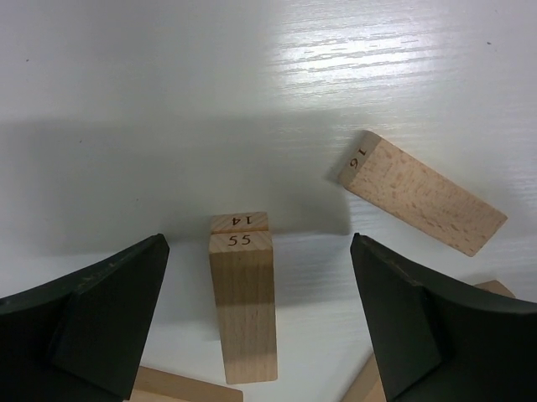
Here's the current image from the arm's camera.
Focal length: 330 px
[INFO] the block at pixel [381, 173] camera range: 13.1 centimeters
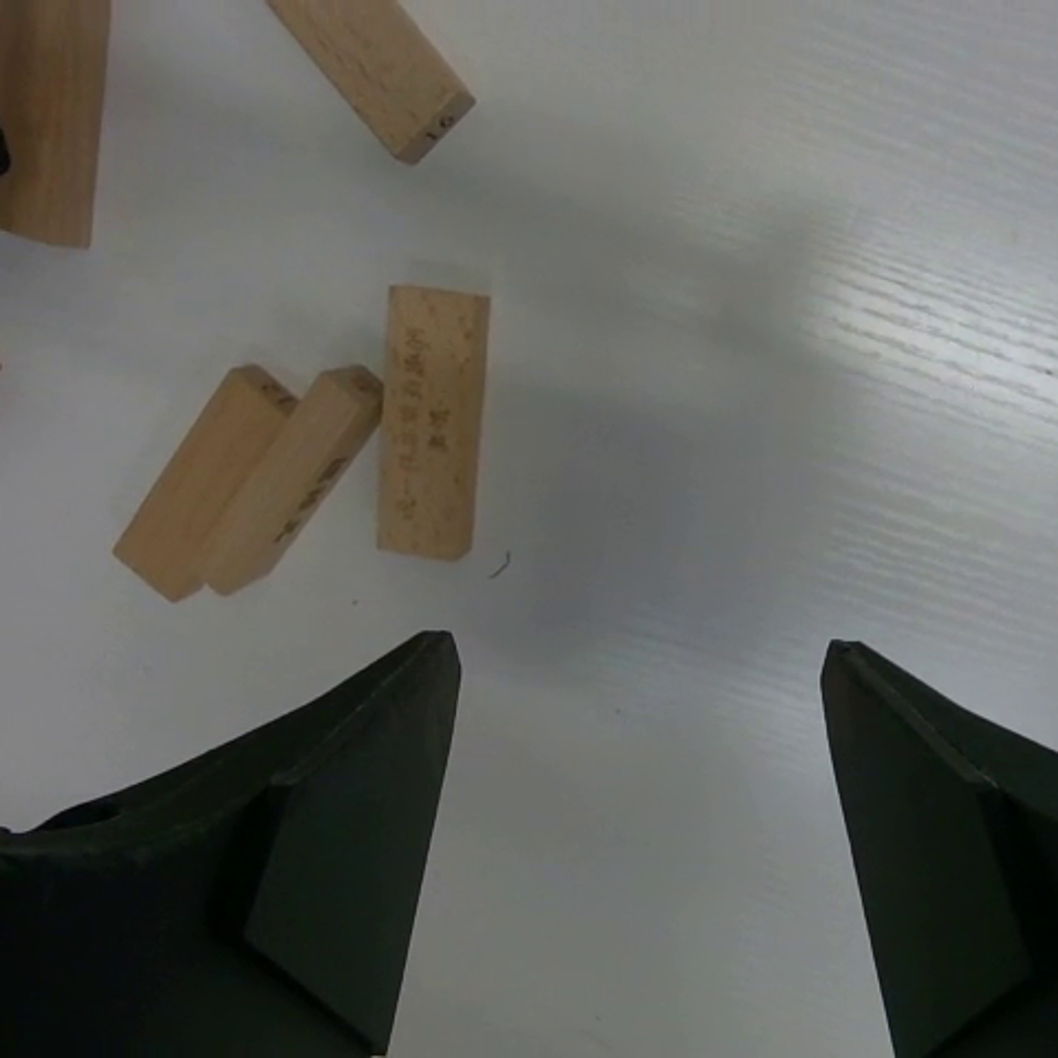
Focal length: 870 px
[INFO] the block at pixel [439, 329] camera range: 23.2 centimeters
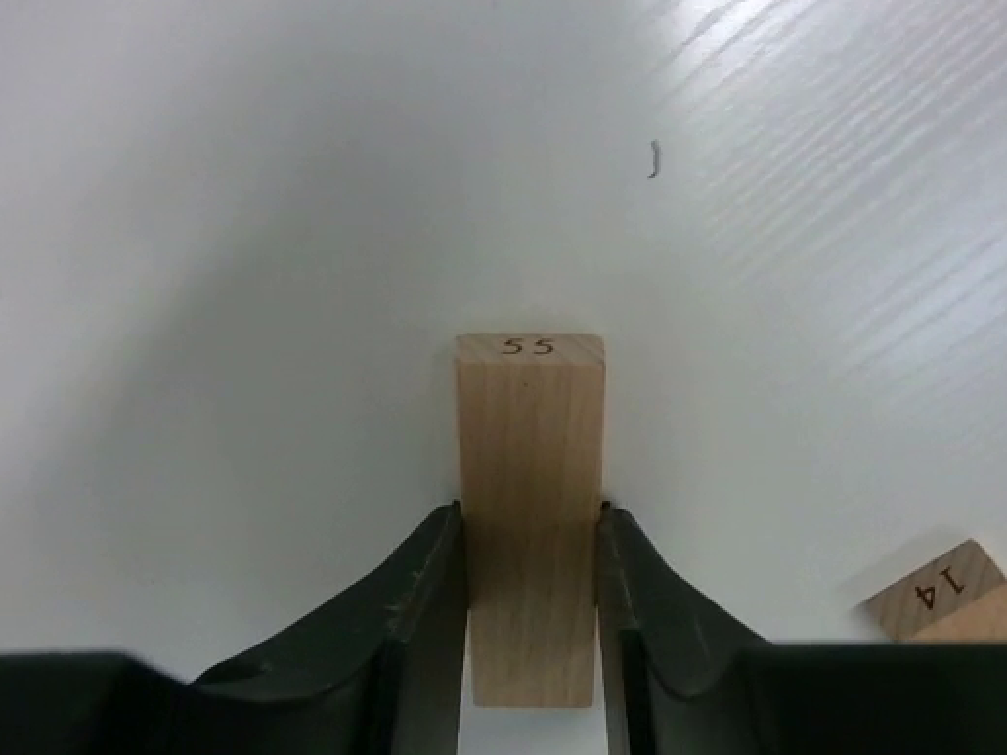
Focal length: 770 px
[INFO] the light-tan wooden block at pixel [528, 388] camera range: 12.3 centimeters
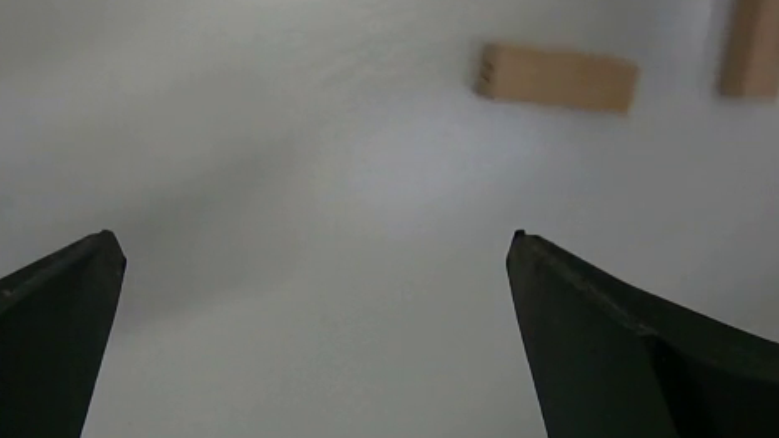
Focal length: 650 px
[INFO] the block at pixel [555, 77] camera range: 29.5 centimeters
